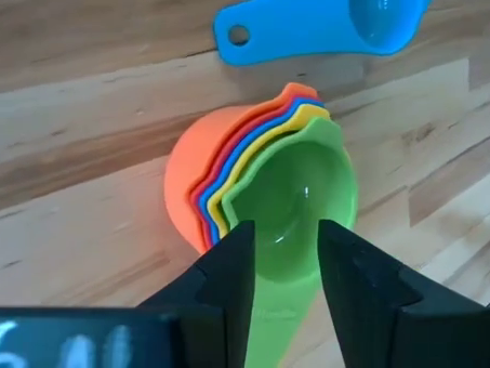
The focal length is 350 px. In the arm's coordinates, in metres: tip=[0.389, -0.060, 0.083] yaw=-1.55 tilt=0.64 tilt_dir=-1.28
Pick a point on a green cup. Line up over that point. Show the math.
Green cup: pixel (305, 199)
Spot straight below the gripper: (237, 213)
Offset right in the image ≈ 0.045 m
Offset up in the image ≈ -0.004 m
Image right, in the arm's axes = (cos(yaw), sin(yaw)) = (cos(-1.55), sin(-1.55)) = (0.021, -1.000)
Image up, in the arm's axes = (-sin(yaw), cos(yaw)) = (1.000, 0.021)
Move = offset right × image right + offset up × image up = 0.045 × (0.021, -1.000) + (-0.004) × (1.000, 0.021) = (-0.003, -0.045) m
Goal = tip + move = (0.389, -0.060) + (-0.003, -0.045) = (0.386, -0.105) m
Distance to move = √((-0.003)² + (-0.045)²) = 0.045 m
Lined up before the move (within 0.02 m)? 0.045 ≥ 0.02, so no
